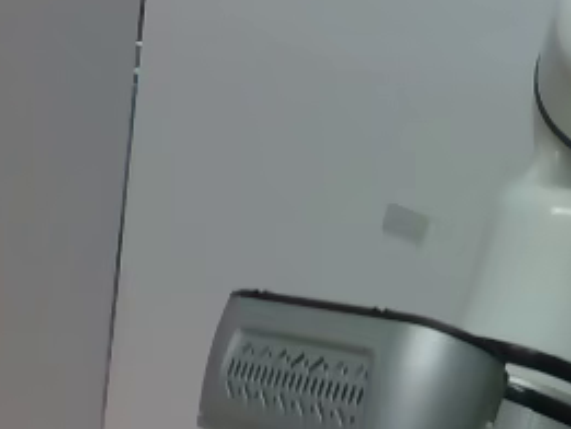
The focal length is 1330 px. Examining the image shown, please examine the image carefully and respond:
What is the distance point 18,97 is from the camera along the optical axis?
0.791m

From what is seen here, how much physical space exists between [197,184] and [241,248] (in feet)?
0.177

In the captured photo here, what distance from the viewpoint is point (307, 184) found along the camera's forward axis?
35.63 inches

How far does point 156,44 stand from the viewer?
3.054 feet

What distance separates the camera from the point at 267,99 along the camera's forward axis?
912 mm

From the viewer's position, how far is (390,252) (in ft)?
2.922

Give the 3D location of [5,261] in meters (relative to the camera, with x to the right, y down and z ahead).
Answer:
(-0.163, 0.027, 0.793)

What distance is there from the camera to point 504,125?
87.2 cm

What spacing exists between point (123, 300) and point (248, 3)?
22.4 centimetres

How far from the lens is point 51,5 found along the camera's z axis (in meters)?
0.818

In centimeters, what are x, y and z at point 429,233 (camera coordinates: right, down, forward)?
(9.6, 1.3, 88.4)

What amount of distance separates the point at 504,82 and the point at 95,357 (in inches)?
13.17

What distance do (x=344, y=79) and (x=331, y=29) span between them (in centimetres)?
3.6

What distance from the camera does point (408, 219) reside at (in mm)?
888

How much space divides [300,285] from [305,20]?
18.1 cm

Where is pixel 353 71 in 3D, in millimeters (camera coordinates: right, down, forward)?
(46, -97, 897)

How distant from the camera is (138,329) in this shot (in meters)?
0.933

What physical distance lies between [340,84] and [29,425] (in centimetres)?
29.9
